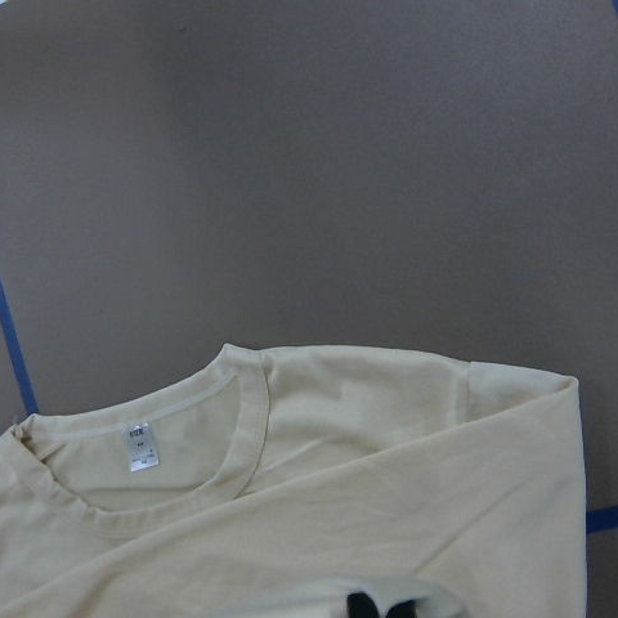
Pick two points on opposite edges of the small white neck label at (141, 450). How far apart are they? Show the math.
Actual span ≈ 2.6 cm
Edges: (136, 425), (145, 468)
Span in pixels = √((145 - 136)² + (468 - 425)²) = 44 px
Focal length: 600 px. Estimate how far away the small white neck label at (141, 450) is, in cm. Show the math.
Depth = focal length · actual span / span in pixels = 600 · 2.6 / 44 = 35.5 cm
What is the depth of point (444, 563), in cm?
30.0
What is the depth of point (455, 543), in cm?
29.9
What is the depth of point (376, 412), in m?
0.307
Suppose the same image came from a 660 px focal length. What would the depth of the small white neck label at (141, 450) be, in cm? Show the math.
Depth = focal length · actual span / span in pixels = 660 · 2.6 / 44 = 39.0 cm
